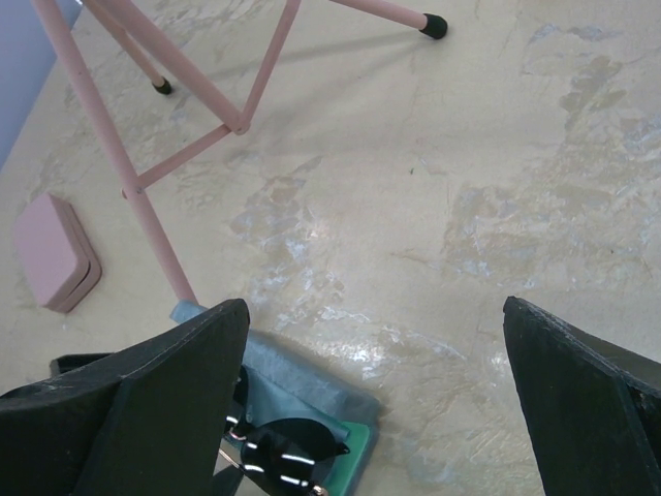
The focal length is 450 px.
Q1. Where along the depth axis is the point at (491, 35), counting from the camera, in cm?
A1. 40.9 centimeters

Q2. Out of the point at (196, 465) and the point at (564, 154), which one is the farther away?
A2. The point at (564, 154)

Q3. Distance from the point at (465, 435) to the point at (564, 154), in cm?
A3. 22.3 centimeters

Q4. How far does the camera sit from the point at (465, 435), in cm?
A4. 29.2 centimeters

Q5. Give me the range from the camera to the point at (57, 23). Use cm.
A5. 30.4 centimeters

